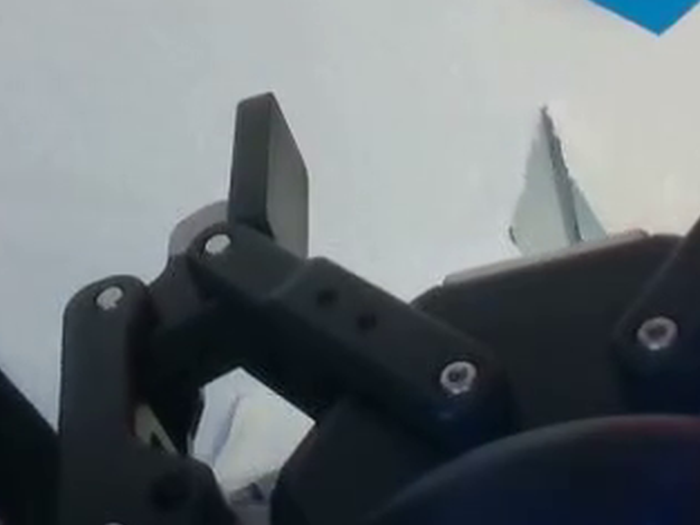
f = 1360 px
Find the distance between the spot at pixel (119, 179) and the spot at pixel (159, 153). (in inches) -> It comes to 1.3 inches.
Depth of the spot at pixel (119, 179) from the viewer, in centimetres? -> Roughly 75.9 centimetres from the viewpoint.
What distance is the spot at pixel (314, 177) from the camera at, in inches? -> Around 30.5 inches.
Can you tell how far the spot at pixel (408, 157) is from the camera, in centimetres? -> I'd say 77.1 centimetres.
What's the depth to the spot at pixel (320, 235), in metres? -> Looks like 0.819 metres.
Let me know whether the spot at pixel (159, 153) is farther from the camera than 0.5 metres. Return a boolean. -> true
